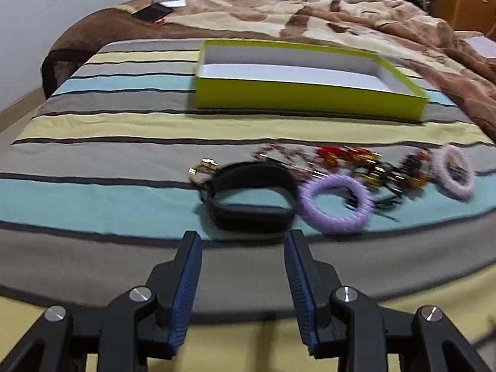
Tell me: is the black wristband at pixel x=257, y=219 closer to or farther from the camera than the phone at pixel x=154, y=11?
Answer:
closer
For the black wristband at pixel x=257, y=219, the stationary target, which direction must the phone at pixel x=154, y=11 be moved horizontally in the image?
Answer:
right
Should the black wristband at pixel x=257, y=219 go down or up in the frame in order to reach the phone at pixel x=154, y=11?
Answer:
up
With fingers that open to 9 centimetres, is the black wristband at pixel x=257, y=219 too wide for the gripper to close around it?
Answer:
no
